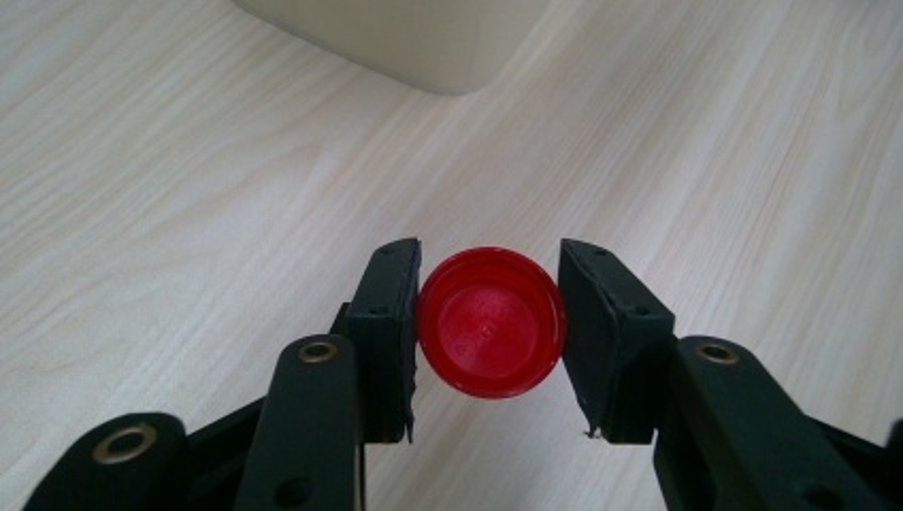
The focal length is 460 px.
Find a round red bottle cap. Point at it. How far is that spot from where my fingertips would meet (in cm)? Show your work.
Where the fingertips would meet: at (491, 286), depth ~ 11.4 cm
Round red bottle cap: at (490, 322), depth ~ 9.3 cm
Forward = object depth - fingertip depth = 9.3 - 11.4 = -2.1 cm
Right of the fingertips ~ -0.2 cm
Down from the fingertips ~ 0.6 cm
Total distance = sqrt(forward**2 + right**2 + down**2) = sqrt((-2.1)**2 + (-0.2)**2 + 0.6**2) = 2.2 cm
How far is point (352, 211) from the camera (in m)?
0.174
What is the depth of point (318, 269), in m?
0.163
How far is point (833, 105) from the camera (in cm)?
21.6
